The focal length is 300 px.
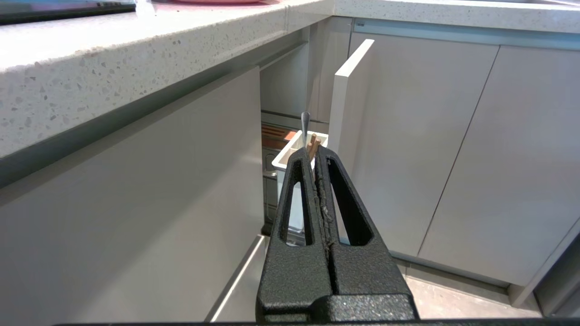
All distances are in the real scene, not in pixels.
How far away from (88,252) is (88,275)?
21mm

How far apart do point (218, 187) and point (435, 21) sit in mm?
571

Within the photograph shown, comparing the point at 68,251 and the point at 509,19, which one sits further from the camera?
the point at 509,19

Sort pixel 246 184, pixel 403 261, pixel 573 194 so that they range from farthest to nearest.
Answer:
1. pixel 403 261
2. pixel 573 194
3. pixel 246 184

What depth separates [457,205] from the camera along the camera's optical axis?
2.751 ft

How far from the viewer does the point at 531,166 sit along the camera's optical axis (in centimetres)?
71.0

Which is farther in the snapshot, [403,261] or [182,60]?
[403,261]

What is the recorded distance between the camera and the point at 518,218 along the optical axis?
79.0 centimetres

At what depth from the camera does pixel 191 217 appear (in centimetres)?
36.3

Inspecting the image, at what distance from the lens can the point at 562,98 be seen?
0.62 meters

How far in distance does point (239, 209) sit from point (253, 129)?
0.14 meters

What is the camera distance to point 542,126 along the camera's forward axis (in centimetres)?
65.6

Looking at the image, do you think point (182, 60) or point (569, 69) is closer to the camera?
point (182, 60)

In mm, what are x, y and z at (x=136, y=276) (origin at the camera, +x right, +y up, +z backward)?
(-152, -109, -291)

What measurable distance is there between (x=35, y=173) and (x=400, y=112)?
742 millimetres

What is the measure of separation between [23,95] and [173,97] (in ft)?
0.53

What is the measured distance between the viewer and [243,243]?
538 millimetres

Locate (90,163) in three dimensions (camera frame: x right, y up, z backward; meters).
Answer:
(-0.148, 0.003, -0.217)

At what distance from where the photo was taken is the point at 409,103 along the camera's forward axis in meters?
0.73

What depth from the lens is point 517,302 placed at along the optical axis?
91.5cm

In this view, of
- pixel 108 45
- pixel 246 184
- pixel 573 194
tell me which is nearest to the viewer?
pixel 108 45

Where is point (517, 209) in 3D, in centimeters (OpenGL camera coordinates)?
(61.6, -11.4, -77.8)

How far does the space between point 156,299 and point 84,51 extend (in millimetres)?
273
